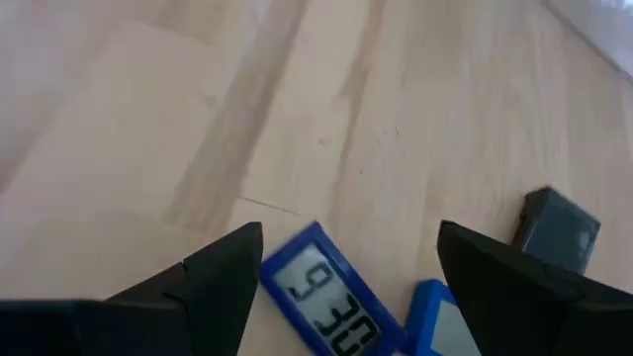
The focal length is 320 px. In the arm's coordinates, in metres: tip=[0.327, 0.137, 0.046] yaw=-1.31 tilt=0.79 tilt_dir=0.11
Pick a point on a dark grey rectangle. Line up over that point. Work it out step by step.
Dark grey rectangle: pixel (559, 227)
Where the gripper would land: (329, 254)
Gap right in the picture ≈ 0.118 m
Gap up in the picture ≈ 0.014 m
Picture right, in the arm's axes = (cos(yaw), sin(yaw)) = (cos(-1.31), sin(-1.31)) = (0.258, -0.966)
Picture up, in the arm's axes = (-sin(yaw), cos(yaw)) = (0.966, 0.258)
Move = gap right × picture right + gap up × picture up = 0.118 × (0.258, -0.966) + 0.014 × (0.966, 0.258) = (0.044, -0.110) m
New position = tip + move = (0.327, 0.137) + (0.044, -0.110) = (0.371, 0.027) m
Length of the move = √(0.044² + (-0.110)²) = 0.118 m
Lined up to begin with (within 0.02 m)? 0.118 ≥ 0.02, so no
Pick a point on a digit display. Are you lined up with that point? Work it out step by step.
Digit display: pixel (316, 296)
Where the gripper would land: (329, 254)
Gap right in the picture ≈ -0.005 m
Gap up in the picture ≈ -0.018 m
Picture right, in the arm's axes = (cos(yaw), sin(yaw)) = (cos(-1.31), sin(-1.31)) = (0.258, -0.966)
Picture up, in the arm's axes = (-sin(yaw), cos(yaw)) = (0.966, 0.258)
Move = gap right × picture right + gap up × picture up = -0.005 × (0.258, -0.966) + (-0.018) × (0.966, 0.258) = (-0.019, 0.000) m
New position = tip + move = (0.327, 0.137) + (-0.019, 0.000) = (0.308, 0.137) m
Length of the move = √((-0.019)² + 0.000²) = 0.019 m
Lined up (within 0.02 m)? 0.019 < 0.02, so yes
